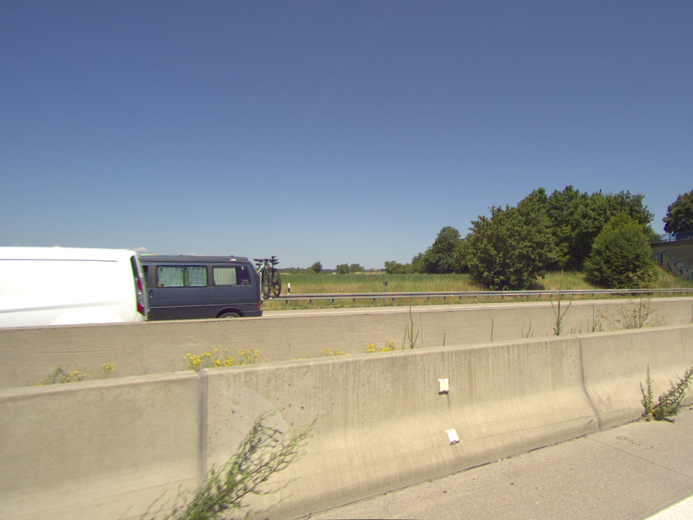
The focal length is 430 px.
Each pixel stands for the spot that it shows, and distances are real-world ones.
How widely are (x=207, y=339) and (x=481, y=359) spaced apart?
2.86m

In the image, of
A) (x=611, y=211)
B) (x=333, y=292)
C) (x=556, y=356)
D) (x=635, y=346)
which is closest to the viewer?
(x=556, y=356)

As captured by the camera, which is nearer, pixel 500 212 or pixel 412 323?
pixel 412 323

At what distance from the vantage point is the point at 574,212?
64649 millimetres

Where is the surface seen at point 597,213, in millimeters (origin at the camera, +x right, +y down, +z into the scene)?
(34953, -6224, 57429)

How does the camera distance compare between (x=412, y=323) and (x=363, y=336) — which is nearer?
(x=363, y=336)

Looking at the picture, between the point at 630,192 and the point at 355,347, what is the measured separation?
6575 cm

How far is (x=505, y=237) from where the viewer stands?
3524 centimetres

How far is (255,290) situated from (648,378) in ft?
18.7

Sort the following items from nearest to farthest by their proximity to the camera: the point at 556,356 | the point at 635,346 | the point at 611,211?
the point at 556,356 → the point at 635,346 → the point at 611,211

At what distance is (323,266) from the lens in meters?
12.3

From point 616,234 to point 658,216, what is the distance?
94.8 feet

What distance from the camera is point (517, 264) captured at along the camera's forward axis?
3728 centimetres

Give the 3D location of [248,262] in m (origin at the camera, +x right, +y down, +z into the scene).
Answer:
(-1.67, 0.04, 7.43)

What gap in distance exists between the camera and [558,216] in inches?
2656

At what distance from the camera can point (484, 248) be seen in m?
36.5

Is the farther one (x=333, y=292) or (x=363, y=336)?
(x=333, y=292)

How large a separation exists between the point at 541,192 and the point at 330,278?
73908 mm

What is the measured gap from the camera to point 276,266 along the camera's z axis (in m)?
7.61

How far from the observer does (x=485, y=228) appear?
116 feet

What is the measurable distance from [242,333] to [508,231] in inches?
1370

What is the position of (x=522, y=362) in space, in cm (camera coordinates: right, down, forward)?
(157, 88, 369)

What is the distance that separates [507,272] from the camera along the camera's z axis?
118 feet
